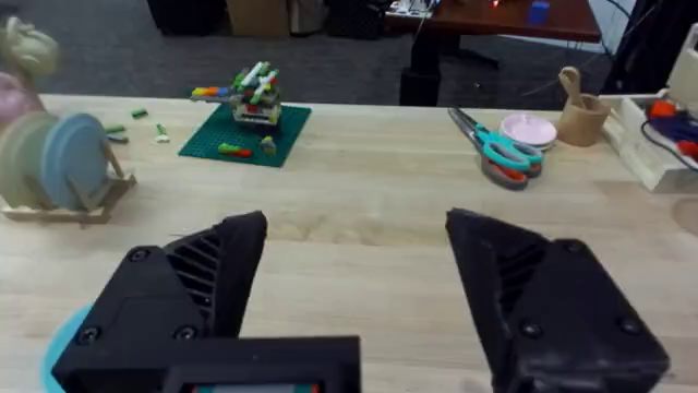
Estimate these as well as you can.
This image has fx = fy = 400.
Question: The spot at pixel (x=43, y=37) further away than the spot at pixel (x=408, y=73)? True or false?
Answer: False.

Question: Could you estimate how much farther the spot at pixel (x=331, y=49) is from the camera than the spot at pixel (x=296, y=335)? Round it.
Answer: Roughly 8 ft.

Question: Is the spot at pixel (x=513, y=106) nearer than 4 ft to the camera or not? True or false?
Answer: False.

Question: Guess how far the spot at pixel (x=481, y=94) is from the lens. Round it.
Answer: Roughly 8 ft.

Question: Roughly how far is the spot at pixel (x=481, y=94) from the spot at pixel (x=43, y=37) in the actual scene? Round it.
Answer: Roughly 7 ft.

